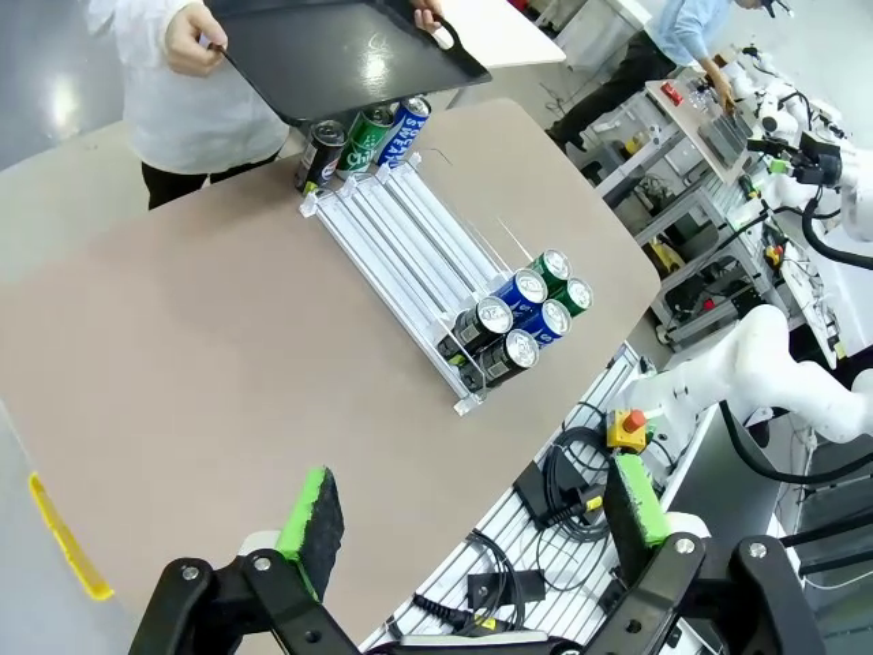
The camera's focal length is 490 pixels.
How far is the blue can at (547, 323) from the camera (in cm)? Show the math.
True span ≈ 4.7 cm
Edges: (536, 311), (560, 337)
Span in the image = √((560 - 536)² + (337 - 311)²) = 35 px
Distance = focal length × true span / span in the image = 490 × 4.7 / 35 = 65.8 cm
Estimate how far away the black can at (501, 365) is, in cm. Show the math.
True span ≈ 4.9 cm
Edges: (489, 347), (511, 379)
Span in the image = √((511 - 489)² + (379 - 347)²) = 39 px
Distance = focal length × true span / span in the image = 490 × 4.9 / 39 = 61.6 cm
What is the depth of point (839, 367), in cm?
214.5
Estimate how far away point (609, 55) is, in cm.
345.3
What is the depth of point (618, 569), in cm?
83.2
